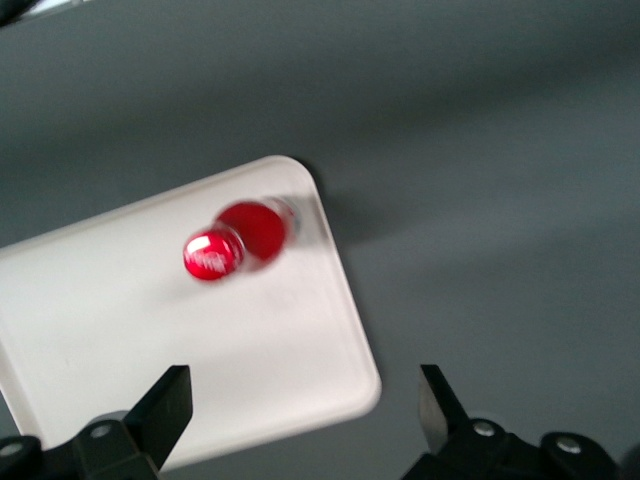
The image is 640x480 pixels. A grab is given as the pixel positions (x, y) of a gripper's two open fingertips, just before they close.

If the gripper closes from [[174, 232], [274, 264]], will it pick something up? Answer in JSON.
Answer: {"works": true}

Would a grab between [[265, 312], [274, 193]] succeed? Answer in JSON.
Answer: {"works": false, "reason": "slips"}

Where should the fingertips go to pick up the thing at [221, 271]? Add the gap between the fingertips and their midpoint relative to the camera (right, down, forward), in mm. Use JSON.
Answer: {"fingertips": [[216, 202], [260, 276]], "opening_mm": 53, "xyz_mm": [-53, 0, 241]}

